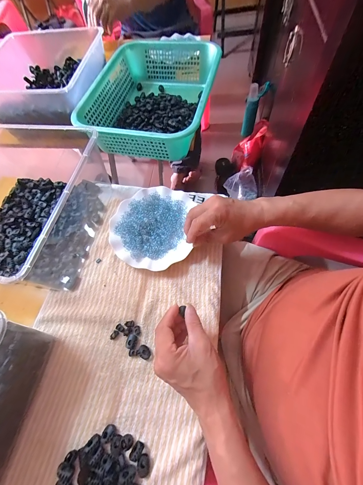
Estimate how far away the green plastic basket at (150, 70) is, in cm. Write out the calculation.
Endpoints: (74, 108), (204, 108)
True span ≈ 34.6 cm
Apparent span = 204 - 74 = 130 px
Focal length ≈ 220 px
Depth = focal length × true span / apparent span = 220 × 34.6 / 130 = 58.6 cm
